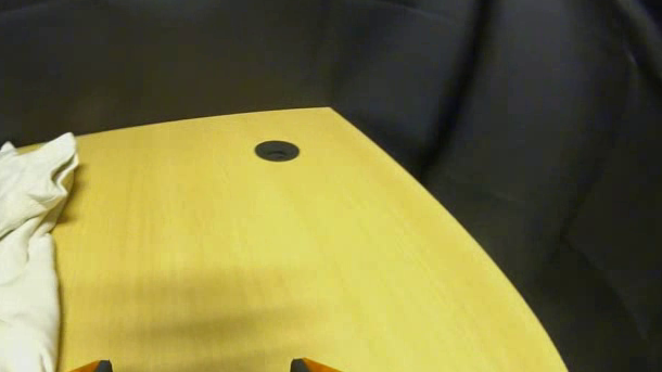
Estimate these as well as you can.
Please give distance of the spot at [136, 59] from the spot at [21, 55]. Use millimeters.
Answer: 154 mm.
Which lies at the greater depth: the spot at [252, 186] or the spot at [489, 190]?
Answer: The spot at [489, 190].
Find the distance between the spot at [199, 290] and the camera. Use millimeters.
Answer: 228 mm.
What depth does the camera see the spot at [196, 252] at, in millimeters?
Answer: 261 mm.
